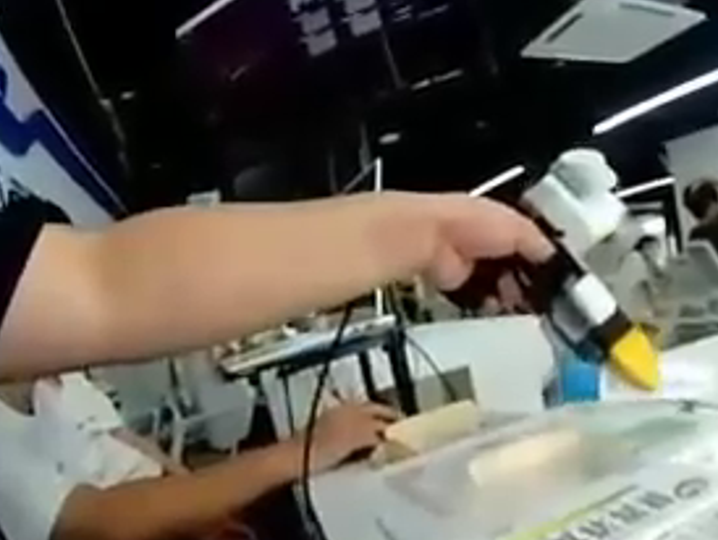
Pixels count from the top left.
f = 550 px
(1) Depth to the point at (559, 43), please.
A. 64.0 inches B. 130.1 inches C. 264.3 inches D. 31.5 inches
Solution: B
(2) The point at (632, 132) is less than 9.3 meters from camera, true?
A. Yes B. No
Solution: A
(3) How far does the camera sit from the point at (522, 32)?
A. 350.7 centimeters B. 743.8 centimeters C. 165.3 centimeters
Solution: A
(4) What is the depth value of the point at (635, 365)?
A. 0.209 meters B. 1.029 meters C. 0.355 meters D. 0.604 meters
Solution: C
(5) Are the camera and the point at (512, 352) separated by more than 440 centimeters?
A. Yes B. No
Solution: B
